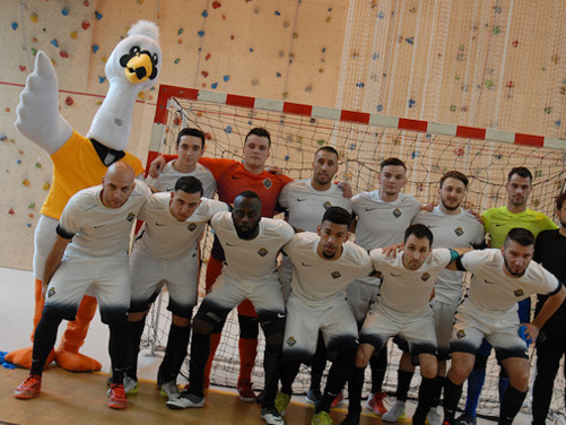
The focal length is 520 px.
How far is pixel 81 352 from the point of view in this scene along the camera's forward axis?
418cm

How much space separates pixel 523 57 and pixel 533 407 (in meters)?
4.84

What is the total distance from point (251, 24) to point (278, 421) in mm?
5729

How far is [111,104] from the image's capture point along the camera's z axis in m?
3.79

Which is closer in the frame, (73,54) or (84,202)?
(84,202)

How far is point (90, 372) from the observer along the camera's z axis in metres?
3.63

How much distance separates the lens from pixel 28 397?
2.99 meters

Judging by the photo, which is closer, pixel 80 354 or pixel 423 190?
pixel 80 354

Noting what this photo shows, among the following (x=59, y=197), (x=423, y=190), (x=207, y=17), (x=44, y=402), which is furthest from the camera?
(x=207, y=17)

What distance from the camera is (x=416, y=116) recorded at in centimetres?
627

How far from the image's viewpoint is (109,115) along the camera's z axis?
147 inches

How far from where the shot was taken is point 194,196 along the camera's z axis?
3132 millimetres

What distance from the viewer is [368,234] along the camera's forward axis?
372 centimetres

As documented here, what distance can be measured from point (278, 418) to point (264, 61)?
534 centimetres

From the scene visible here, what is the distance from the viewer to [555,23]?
6.50m

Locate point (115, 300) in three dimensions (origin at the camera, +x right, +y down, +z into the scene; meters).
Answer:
(-1.01, 0.53, 3.14)

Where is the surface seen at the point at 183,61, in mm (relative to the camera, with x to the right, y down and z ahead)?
(-1404, -2133, 7341)

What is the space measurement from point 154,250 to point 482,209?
4.29m

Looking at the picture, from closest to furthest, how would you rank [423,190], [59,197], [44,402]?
[44,402], [59,197], [423,190]

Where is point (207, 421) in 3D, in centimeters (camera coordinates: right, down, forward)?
(-44, 122, 303)

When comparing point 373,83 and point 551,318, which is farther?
point 373,83

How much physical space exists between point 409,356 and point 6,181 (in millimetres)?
6411

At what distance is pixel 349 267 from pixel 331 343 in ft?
1.58
